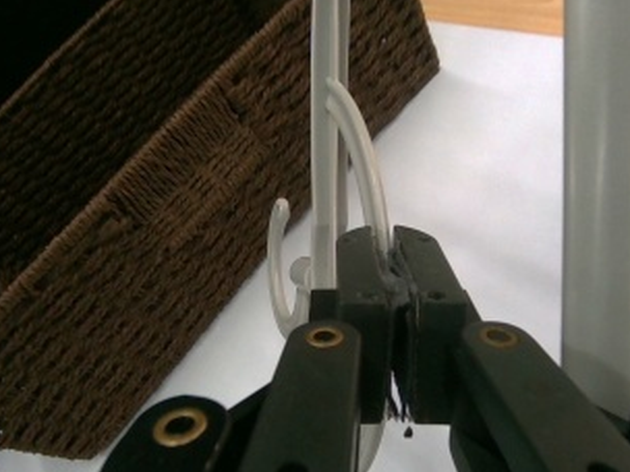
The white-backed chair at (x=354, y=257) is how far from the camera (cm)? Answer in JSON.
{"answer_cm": null}
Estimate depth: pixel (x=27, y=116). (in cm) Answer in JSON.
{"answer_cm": 42.3}
